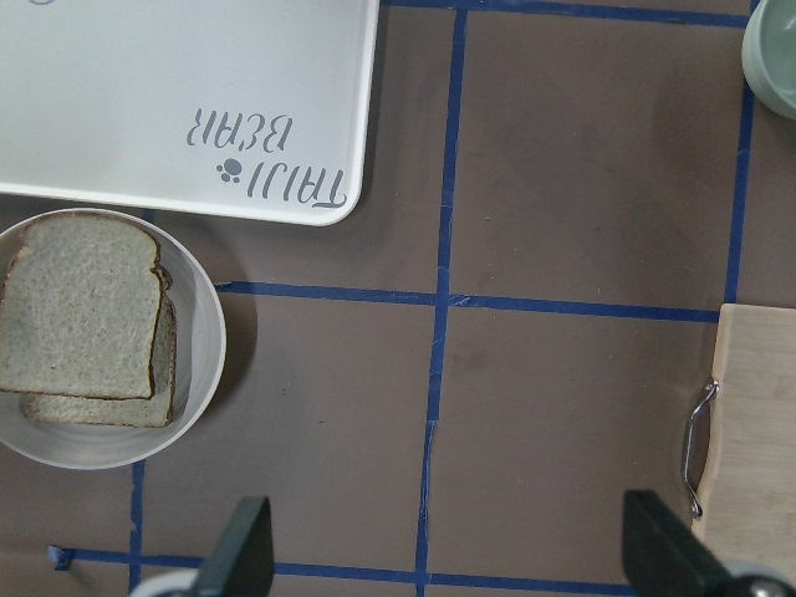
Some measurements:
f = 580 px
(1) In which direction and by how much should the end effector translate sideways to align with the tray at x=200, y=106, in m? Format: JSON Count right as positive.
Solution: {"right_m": -0.173}
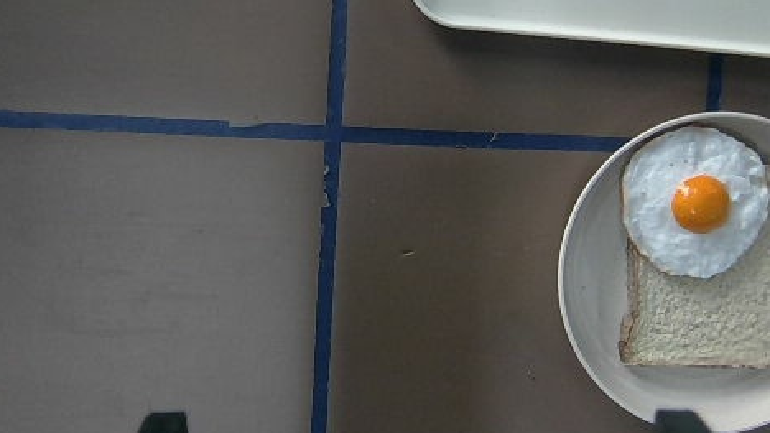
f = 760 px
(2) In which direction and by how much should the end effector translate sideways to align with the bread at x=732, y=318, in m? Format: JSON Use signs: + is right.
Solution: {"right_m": 0.219}
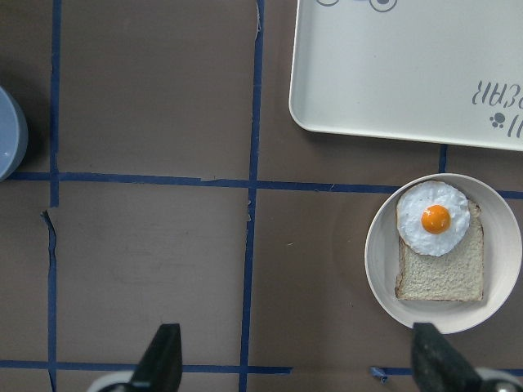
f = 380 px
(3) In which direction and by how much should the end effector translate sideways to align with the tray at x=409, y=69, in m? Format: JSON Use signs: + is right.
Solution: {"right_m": 0.166}
